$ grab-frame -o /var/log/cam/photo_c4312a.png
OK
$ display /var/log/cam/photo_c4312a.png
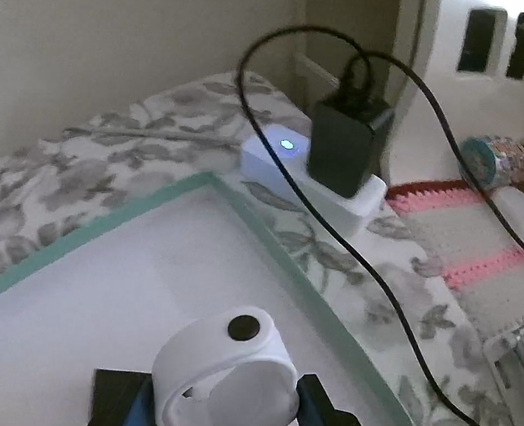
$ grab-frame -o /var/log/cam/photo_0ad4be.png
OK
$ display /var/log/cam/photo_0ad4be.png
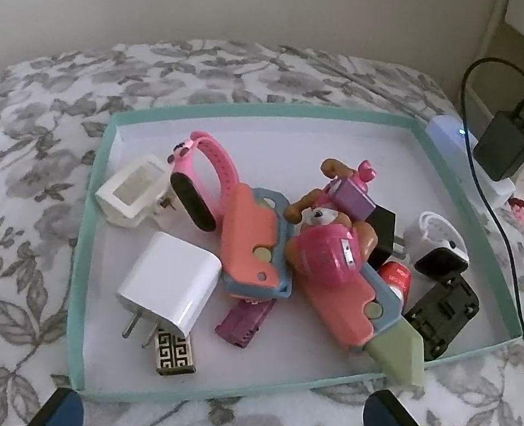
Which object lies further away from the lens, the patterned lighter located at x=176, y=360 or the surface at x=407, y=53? The surface at x=407, y=53.
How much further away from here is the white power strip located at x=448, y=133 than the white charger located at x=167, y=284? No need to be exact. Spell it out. One hundred seventy-one millimetres.
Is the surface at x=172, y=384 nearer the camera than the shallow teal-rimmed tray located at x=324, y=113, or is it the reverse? The surface at x=172, y=384.
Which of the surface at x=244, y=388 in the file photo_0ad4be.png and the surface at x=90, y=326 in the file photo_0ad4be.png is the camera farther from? The surface at x=90, y=326 in the file photo_0ad4be.png.
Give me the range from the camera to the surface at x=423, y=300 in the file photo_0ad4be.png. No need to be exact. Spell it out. One hundred ninety-seven millimetres.
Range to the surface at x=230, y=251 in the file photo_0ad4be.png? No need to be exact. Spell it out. One hundred eighty-four millimetres.
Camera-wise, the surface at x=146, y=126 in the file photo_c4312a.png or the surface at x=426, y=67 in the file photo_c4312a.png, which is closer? The surface at x=426, y=67 in the file photo_c4312a.png.
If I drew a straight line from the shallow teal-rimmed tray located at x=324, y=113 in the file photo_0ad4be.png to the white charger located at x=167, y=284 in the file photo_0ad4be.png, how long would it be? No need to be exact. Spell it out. Two hundred thirty millimetres.
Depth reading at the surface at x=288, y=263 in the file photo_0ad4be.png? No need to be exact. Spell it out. One hundred ninety-two millimetres.
